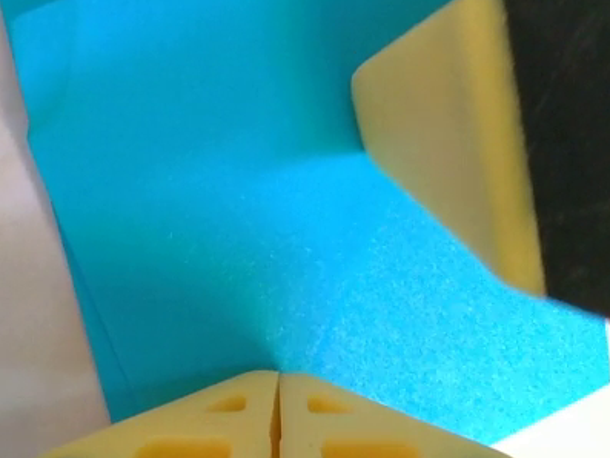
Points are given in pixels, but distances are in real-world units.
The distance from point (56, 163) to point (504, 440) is 9.6 centimeters.
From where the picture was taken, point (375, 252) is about 10.2 centimeters away.
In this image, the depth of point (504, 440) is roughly 12.0 centimeters.
